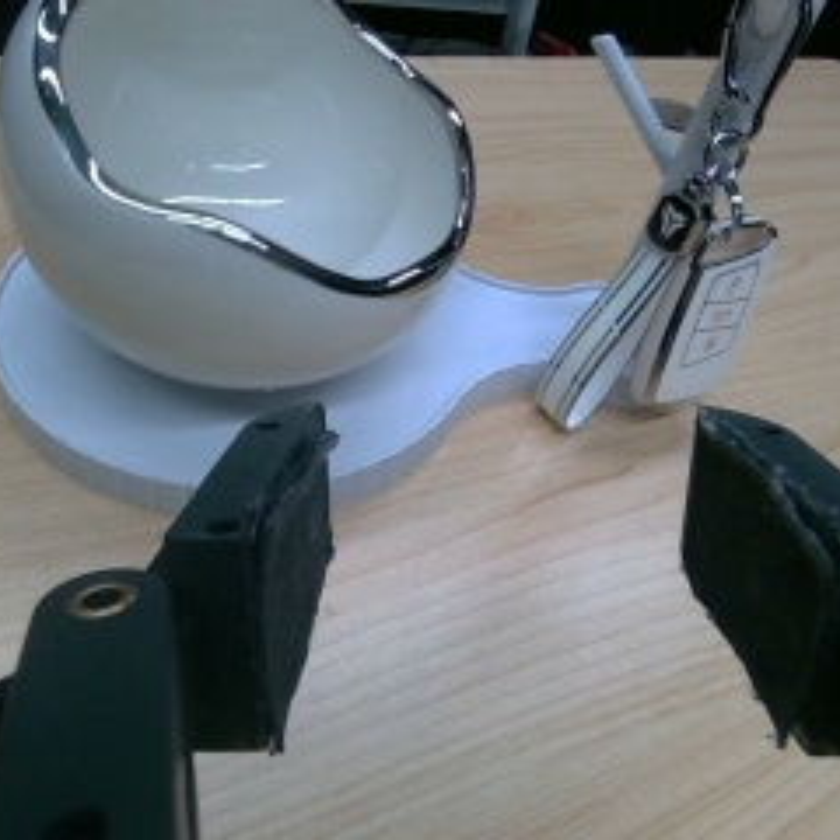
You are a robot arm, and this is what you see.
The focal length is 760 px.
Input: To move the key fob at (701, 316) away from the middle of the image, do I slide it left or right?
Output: right
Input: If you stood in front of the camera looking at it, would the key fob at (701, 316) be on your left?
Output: yes
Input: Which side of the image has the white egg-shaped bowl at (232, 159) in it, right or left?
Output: left
